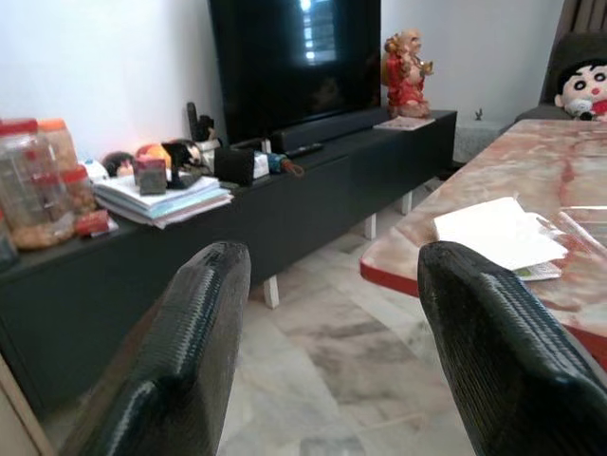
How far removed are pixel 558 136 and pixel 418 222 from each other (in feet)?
1.862

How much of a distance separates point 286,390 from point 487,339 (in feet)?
3.855

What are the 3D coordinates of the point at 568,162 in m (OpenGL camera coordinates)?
(0.436, 0.101, -0.631)

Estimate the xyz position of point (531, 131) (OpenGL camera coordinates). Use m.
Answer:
(0.514, 0.210, -0.867)

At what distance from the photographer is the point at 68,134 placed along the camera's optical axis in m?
0.943

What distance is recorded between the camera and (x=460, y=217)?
1.323ft

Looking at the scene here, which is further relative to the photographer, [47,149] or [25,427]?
[47,149]

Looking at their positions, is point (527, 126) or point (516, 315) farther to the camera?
point (527, 126)

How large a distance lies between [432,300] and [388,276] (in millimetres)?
271

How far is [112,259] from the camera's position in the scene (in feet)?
2.811

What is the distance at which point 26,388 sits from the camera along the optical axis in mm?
800

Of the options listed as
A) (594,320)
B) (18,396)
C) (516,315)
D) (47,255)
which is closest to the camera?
(516,315)

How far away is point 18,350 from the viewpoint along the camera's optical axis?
779 mm

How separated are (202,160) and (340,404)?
88.9 centimetres

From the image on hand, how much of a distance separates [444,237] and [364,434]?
80.3cm

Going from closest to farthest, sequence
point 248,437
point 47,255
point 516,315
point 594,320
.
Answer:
point 516,315, point 594,320, point 47,255, point 248,437

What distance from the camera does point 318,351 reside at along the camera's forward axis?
1276 mm

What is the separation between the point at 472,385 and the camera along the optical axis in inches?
2.84

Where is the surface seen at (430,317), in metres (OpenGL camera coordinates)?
(0.031, -0.023, -0.096)

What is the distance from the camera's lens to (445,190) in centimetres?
54.7

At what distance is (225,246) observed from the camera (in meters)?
0.090

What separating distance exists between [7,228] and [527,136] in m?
1.131

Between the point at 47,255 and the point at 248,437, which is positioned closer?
the point at 47,255
